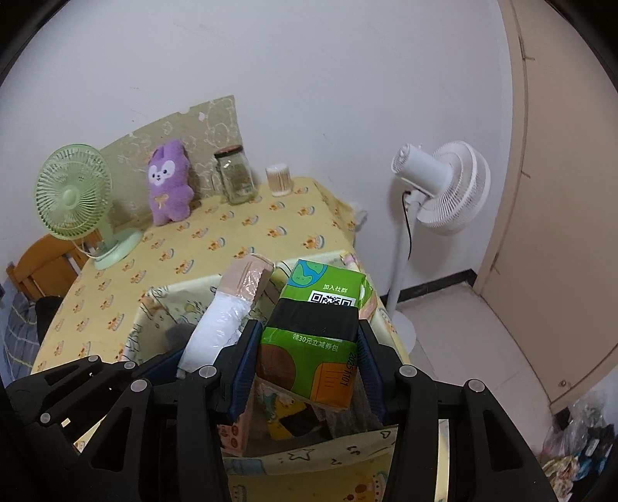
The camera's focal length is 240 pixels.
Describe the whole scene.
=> A black gripper is in a room with a table covered by a yellow patterned cloth, on which stand a green fan, a purple plush toy and a glass jar. An open fabric-lined container with various items sits at the near end of the table. A white fan stands on the tiled floor near a beige door.
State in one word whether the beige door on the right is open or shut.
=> Shut
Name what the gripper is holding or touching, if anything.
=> A green and brown printed package
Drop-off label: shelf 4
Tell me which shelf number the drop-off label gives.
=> The drop-off label gives shelf 4.
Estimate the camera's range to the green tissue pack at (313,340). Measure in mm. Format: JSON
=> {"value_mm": 105}
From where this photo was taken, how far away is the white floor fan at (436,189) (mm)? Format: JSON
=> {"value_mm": 549}
